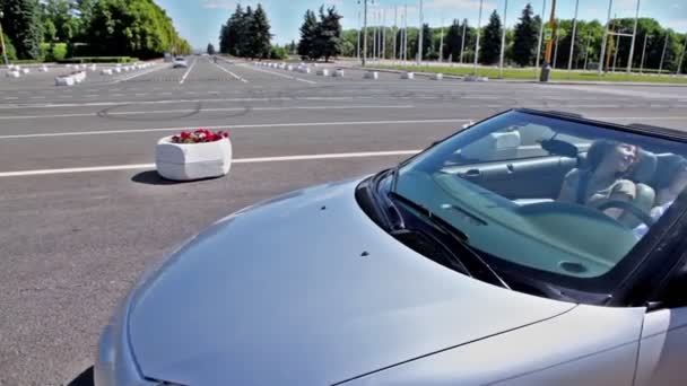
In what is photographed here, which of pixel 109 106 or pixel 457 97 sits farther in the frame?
pixel 457 97

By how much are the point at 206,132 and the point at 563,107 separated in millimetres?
14147

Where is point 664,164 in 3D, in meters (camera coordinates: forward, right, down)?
(2.03, 1.42, -0.13)

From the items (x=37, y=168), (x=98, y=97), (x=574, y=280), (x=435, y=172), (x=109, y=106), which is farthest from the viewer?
(x=98, y=97)

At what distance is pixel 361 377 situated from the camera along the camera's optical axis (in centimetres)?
126

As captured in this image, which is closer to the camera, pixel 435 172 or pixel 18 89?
pixel 435 172

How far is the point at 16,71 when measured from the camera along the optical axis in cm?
3488

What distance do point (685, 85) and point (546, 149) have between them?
43.3m

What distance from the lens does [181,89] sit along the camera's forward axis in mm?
22000

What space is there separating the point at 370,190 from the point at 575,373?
1.46 m

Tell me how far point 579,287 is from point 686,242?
40 centimetres

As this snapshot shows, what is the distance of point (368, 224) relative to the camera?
6.91 feet

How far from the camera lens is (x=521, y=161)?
9.98 feet

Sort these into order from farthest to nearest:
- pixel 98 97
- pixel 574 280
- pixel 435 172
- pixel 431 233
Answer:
pixel 98 97, pixel 435 172, pixel 431 233, pixel 574 280

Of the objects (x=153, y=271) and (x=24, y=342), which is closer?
(x=153, y=271)

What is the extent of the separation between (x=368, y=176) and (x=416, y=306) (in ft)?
5.27

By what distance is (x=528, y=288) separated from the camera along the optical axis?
1569mm

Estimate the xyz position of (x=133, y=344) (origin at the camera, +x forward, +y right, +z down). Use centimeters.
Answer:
(159, -73, 53)

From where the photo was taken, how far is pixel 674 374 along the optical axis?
146 centimetres

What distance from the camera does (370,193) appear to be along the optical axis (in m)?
2.53

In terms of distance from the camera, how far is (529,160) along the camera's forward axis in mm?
3061

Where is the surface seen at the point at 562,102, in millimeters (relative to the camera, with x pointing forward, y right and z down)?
(18531, 8844, -3679)

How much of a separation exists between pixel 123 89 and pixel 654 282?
2381 centimetres
